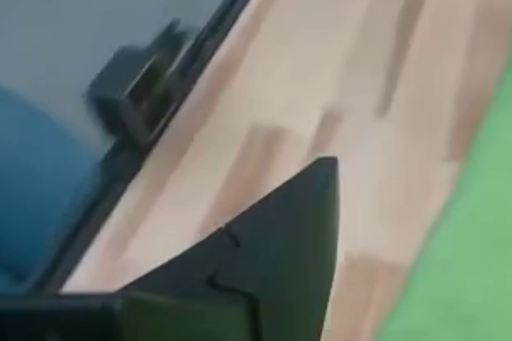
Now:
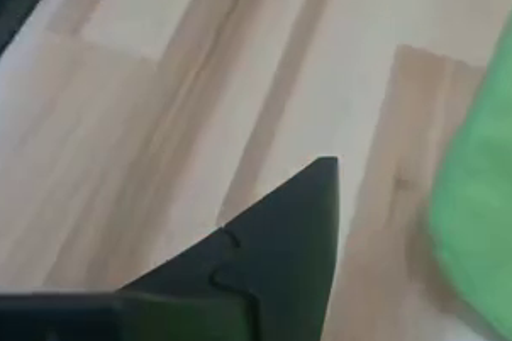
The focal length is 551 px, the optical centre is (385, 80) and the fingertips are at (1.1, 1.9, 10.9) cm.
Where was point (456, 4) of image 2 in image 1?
[392, 214]
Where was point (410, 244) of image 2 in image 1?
out of view
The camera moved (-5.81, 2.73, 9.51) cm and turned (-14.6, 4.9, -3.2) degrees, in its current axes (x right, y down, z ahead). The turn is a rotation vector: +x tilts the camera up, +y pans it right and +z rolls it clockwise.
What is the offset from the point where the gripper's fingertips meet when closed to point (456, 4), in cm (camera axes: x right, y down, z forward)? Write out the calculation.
Same point in image 1: (392, 214)
Lens distortion: small
With the camera's turn undone = (392, 214) rotated by (14.6, -4.9, 3.2) degrees = (342, 70)
Shift in x = 342 - 456 = -114 px
Pixels from centre = 342 - 385 = -43 px
Depth = (focal length × move right - pixels from centre × move ahead) / shift = (551 × (-5.81) - (-43) × 9.51) / (-114) = (-3201.31 - (-408.93)) / (-114) = -2792.38 / (-114) = 24.5 cm
Right of the camera = (x - centre x) × depth / focal length = (456 - 385) × 24.5 / 551 = 3.2 cm
Down from the camera = (y - centre y) × depth / focal length = (4 - 80) × 24.5 / 551 = -3.4 cm
From the fingertips = (right, down, depth) - fingertips = (3.2, -3.4, 24.5) - (1.1, 1.9, 10.9) = (2.1, -5.3, 13.6) cm
Would closing now pinch that exact spot? no
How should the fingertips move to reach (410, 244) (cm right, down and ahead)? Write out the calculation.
Same point in image 1: out of view, so can't triangulate
Depth by eye ≈ 18.6 cm
Right of the camera = (x - centre x) × depth / focal length = (410 - 385) × 18.6 / 551 = 0.8 cm
Down from the camera = (y - centre y) × depth / focal length = (244 - 80) × 18.6 / 551 = 5.5 cm
From the fingertips = (right, down, depth) - fingertips = (0.8, 5.5, 18.6) - (1.1, 1.9, 10.9) = (-0.3, 3.6, 7.7) cm
Would closing now pinch that exact spot? no
